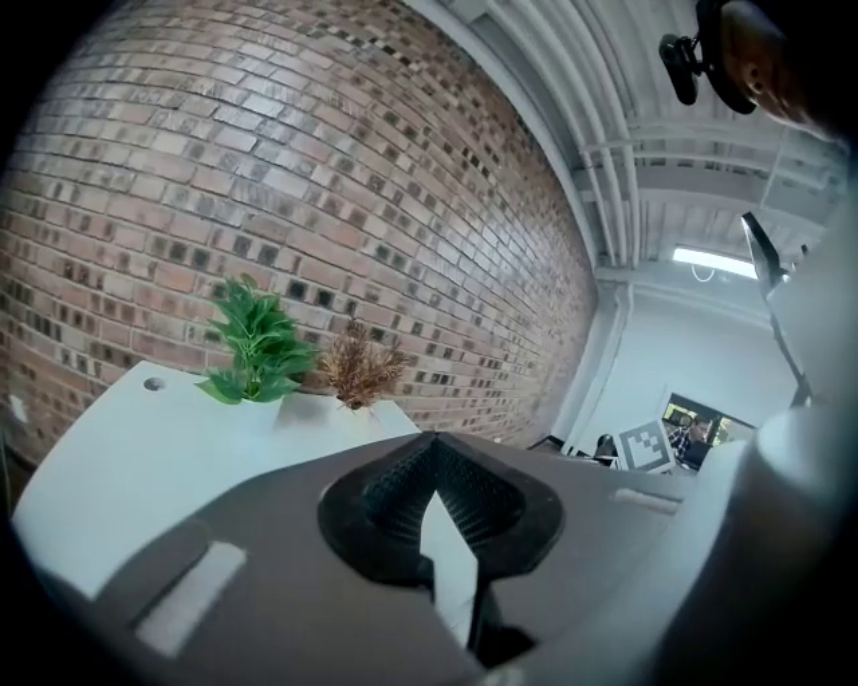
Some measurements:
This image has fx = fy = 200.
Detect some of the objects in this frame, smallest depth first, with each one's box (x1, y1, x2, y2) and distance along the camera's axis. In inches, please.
- green potted plant: [197, 275, 316, 427]; 11.0 in
- brown dried plant: [319, 319, 406, 410]; 16.4 in

